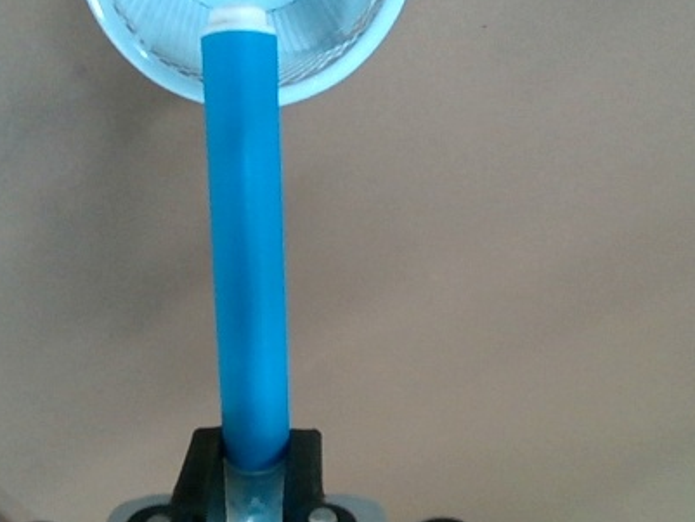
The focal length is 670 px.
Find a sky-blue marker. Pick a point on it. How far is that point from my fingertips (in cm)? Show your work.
Where the fingertips would meet: pixel (256, 463), depth ≈ 16.4 cm
Sky-blue marker: pixel (240, 42), depth ≈ 12.9 cm
Forward = object depth - fingertip depth = 12.9 - 16.4 = -3.5 cm
Right of the fingertips ≈ -0.1 cm
Down from the fingertips ≈ -9.4 cm
Distance = √(forward² + right² + down²) = √((-3.5)² + (-0.1)² + (-9.4)²) = 10.0 cm
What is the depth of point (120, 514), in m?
0.13
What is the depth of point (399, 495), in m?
0.43
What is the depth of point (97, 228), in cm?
32.0
